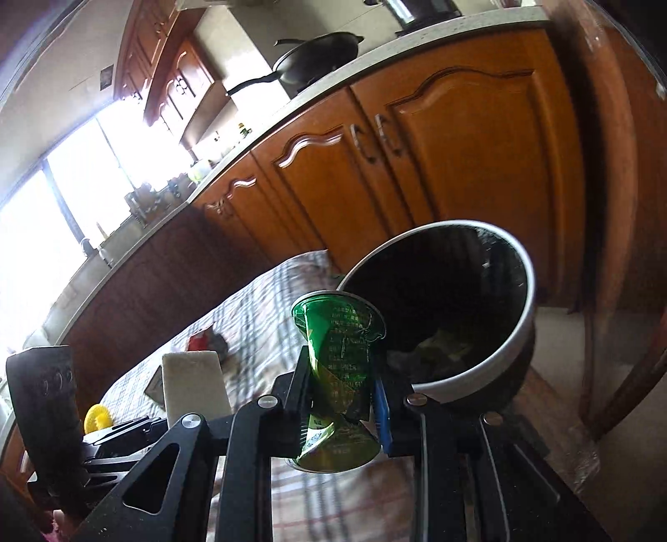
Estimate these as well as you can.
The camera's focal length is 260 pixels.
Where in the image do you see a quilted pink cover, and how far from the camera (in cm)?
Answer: not in the image
Find a crushed green can. Give the pixel, then the depth in cm.
Answer: (340, 363), 10.2 cm
The spot at (181, 401) is how far from the camera? I need it in cm. Digits only.
Answer: 14.1
